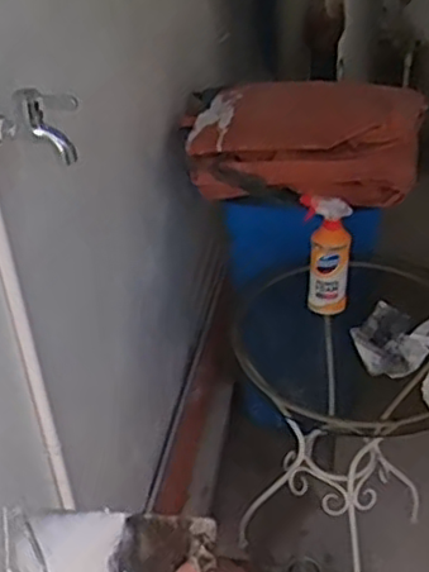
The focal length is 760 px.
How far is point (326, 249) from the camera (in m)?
1.359
